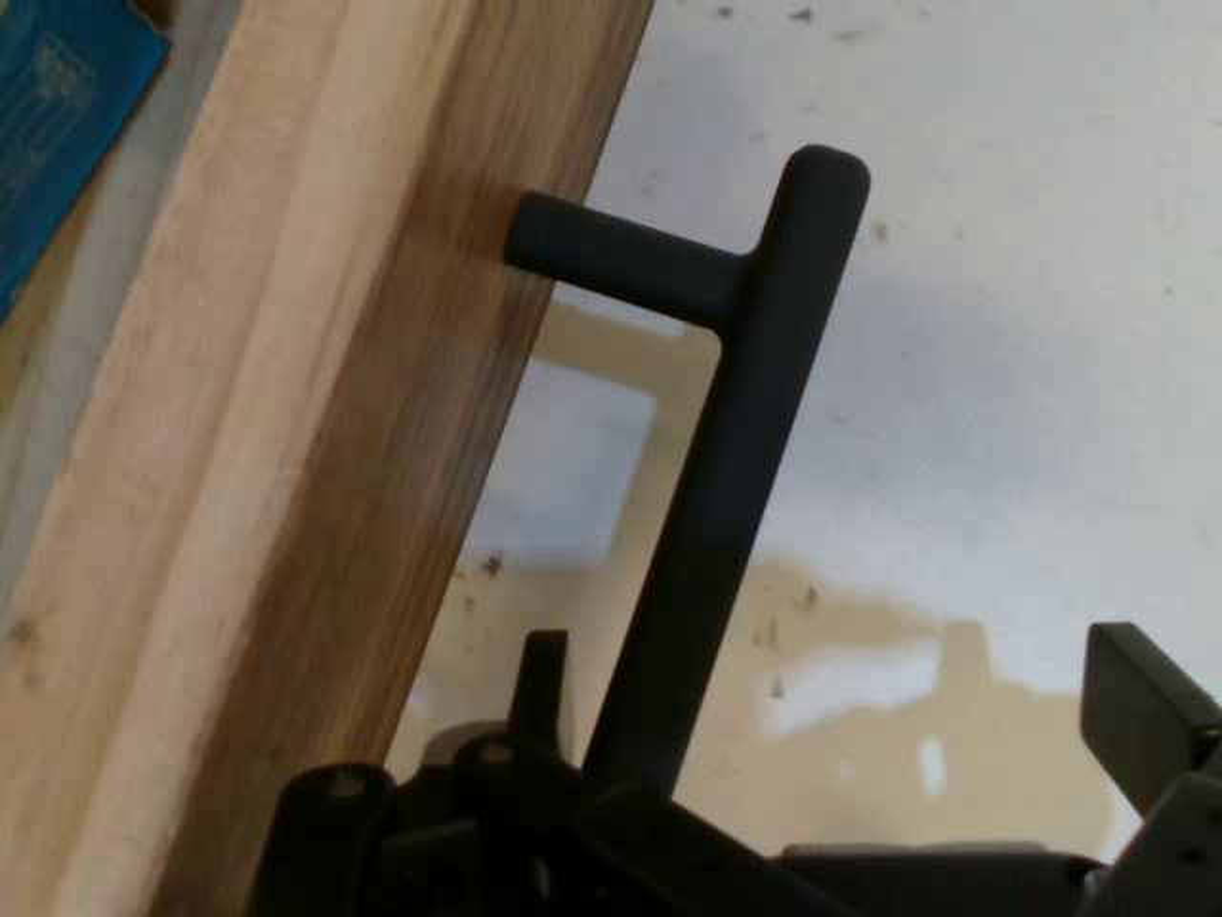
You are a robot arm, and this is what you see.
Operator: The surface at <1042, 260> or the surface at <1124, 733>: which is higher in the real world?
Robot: The surface at <1124, 733>.
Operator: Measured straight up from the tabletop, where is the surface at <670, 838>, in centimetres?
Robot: Roughly 15.0cm.
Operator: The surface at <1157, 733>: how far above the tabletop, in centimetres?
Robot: Roughly 10.3cm.
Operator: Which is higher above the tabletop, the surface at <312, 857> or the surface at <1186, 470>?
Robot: The surface at <312, 857>.
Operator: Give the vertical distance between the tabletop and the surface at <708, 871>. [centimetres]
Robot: Roughly 15.4cm.
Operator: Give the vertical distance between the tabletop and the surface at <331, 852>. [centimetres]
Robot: Roughly 14.8cm.
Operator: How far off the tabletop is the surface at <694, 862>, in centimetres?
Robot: Roughly 15.3cm.
